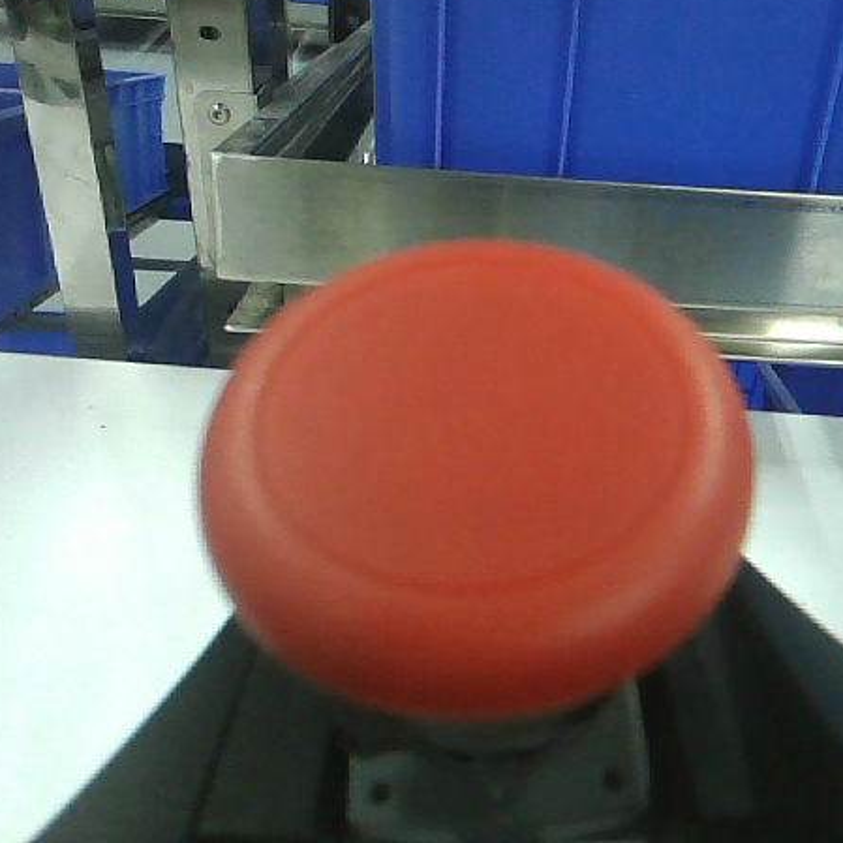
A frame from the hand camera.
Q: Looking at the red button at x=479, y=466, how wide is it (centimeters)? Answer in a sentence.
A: The estimated width of the red button at x=479, y=466 is 4 cm.
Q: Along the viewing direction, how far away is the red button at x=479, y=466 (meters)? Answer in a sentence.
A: The range from the camera to the red button at x=479, y=466 is 0.07 m.
